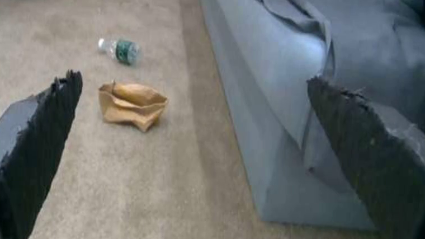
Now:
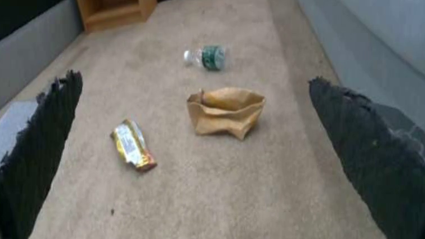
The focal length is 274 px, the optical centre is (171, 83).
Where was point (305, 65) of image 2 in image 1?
[202, 77]
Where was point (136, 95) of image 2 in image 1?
[45, 71]
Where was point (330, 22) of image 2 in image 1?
[224, 47]
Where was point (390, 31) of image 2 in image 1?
[257, 71]
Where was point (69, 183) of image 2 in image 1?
out of view
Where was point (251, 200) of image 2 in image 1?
[146, 183]
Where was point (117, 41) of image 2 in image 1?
[26, 7]
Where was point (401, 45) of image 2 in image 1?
[262, 84]
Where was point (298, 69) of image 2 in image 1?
[197, 79]
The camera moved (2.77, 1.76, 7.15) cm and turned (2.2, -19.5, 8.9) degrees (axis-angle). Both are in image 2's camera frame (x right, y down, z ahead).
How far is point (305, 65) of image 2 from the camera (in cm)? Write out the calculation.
Match in image 1: (202, 77)
Lens distortion: small
Without the rotation = (202, 77) rotated by (-2.2, 19.5, -8.9) degrees = (303, 74)
Disparity in y = 74 − 65 = 9 px, too small to triangulate
Depth by eye ≈ 82.9 cm
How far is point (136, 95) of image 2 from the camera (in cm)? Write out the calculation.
Match in image 1: (45, 71)
Lens distortion: small
Without the rotation = (45, 71) rotated by (-2.2, 19.5, -8.9) degrees = (146, 93)
Disparity in x = 146 − 136 = 10 px
Pixels from centre = 146 − 171 = -25 px
Depth = (focal length × move right − pixels from centre × move ahead) ÷ disparity = (274 × 2.77 − (-25) × 7.15) ÷ 10 = (758.98 − (-178.75)) ÷ 10 = 937.73 ÷ 10 = 93.8 cm
